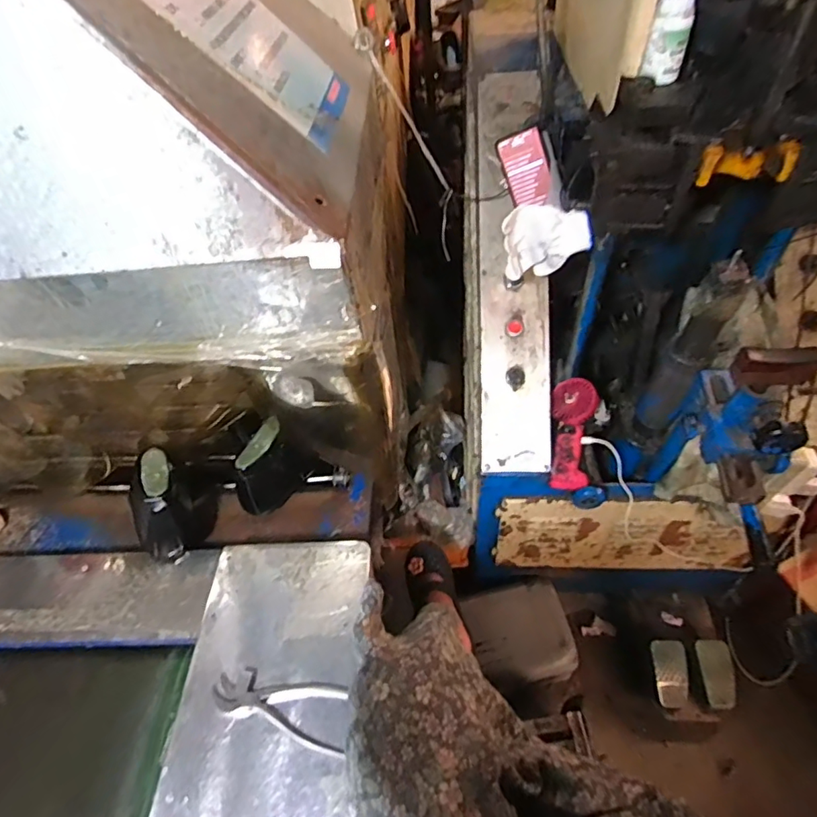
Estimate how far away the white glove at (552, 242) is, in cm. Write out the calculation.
Edge pixels: (503, 242), (592, 242)
True size ≈ 13.8 cm
Size in pixels = 592 - 503 = 89 px
Focal length ≈ 530 px
Distance = focal length × true size / size in pixels = 530 × 13.8 / 89 = 82.2 cm
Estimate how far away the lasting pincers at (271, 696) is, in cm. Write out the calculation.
Edge pixels: (221, 673), (346, 701)
True size ≈ 15.5 cm
Size in pixels = √((346 - 221)² + (701 - 673)²) = 128 px
Distance = focal length × true size / size in pixels = 530 × 15.5 / 128 = 64.2 cm
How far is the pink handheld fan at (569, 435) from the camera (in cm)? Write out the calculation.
Edge pixels: (578, 377), (567, 491)
True size ≈ 21.4 cm
Size in pixels = √((578 - 567)² + (491 - 377)²) = 115 px
Distance = focal length × true size / size in pixels = 530 × 21.4 / 115 = 98.6 cm
